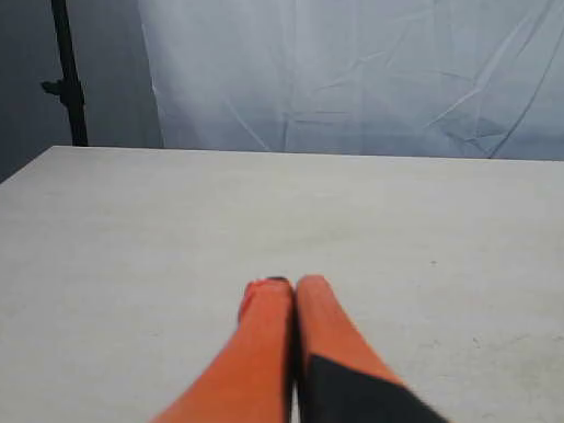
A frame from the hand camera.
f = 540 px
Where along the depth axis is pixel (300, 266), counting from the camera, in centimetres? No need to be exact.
48 centimetres

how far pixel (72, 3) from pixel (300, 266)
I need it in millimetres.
506 millimetres

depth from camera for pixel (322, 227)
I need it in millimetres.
533 millimetres

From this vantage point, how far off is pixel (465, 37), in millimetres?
669 millimetres

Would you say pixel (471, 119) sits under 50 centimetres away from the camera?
no

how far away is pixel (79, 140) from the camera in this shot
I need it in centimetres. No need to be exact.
79 centimetres

